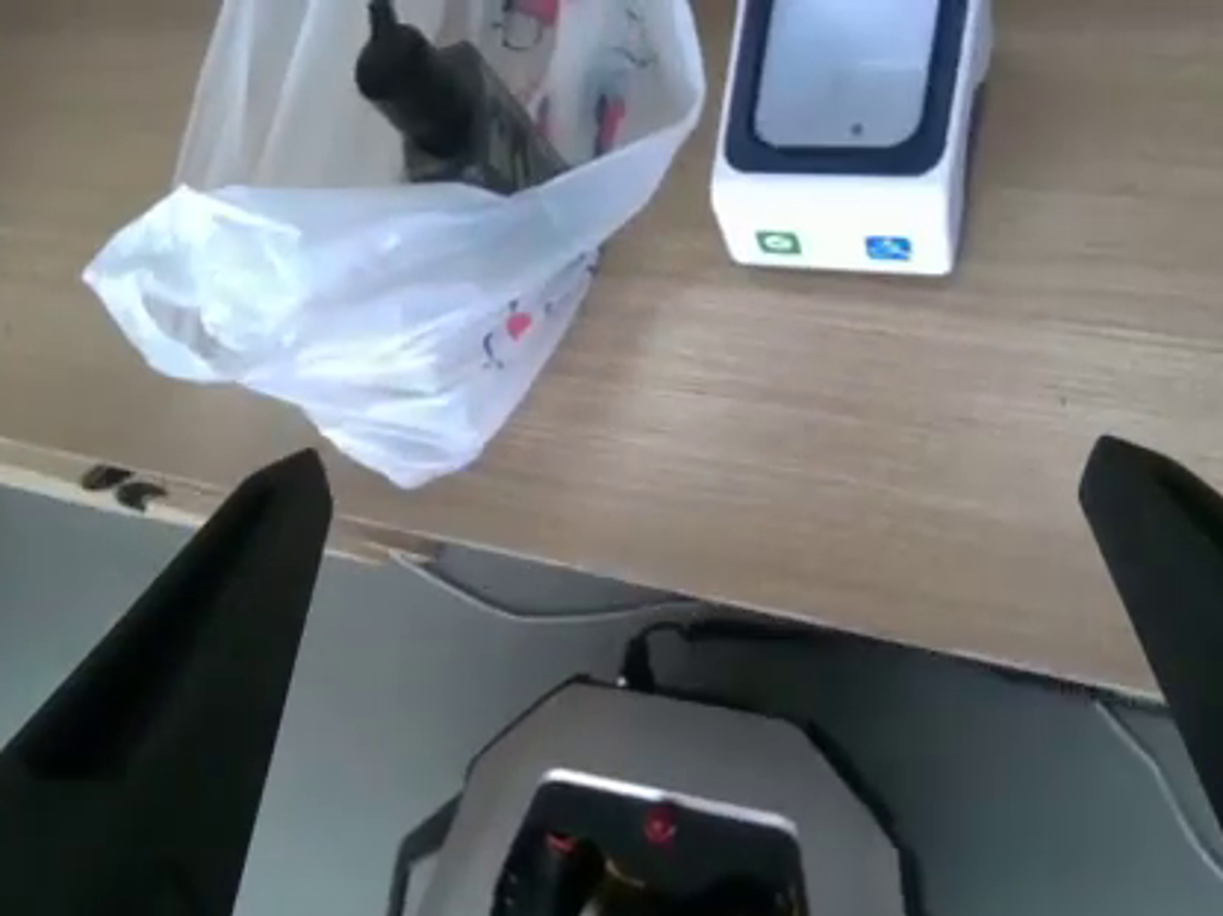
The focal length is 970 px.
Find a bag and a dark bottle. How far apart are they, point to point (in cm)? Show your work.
Bag: pixel (325, 284), depth ≈ 35.9 cm
Dark bottle: pixel (478, 145), depth ≈ 38.7 cm
Offset in the image plane ≈ 8.2 cm
Depth offset = 38.7 - 35.9 = 2.8 cm
Distance = √(offset in the image plane² + depth offset²) = √(8.2² + 2.8²) = 8.7 cm
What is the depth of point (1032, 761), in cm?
104.3
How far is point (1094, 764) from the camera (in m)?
1.027
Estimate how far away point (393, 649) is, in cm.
125.1
